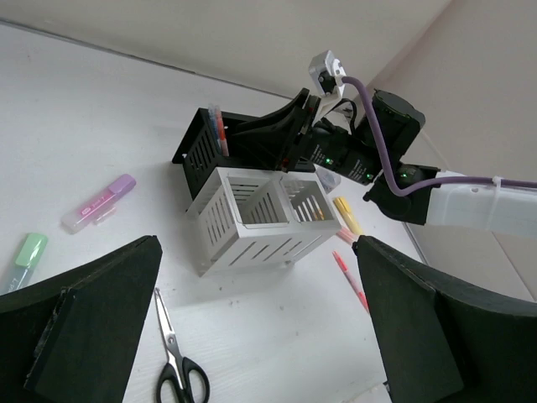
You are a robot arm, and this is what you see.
Q: Along the approach direction, how far must the gripper still advance to reach the green highlighter @ (18,277), in millimetres?
A: About 83 millimetres.
Q: How big is the sideways gap from the hand to the purple highlighter @ (97,207), and which way, in millimetres?
A: Left by 231 millimetres.
Q: How far in the gripper's pointing direction does the purple highlighter @ (97,207) lie beyond the fingertips, in millimetres?
A: About 200 millimetres.
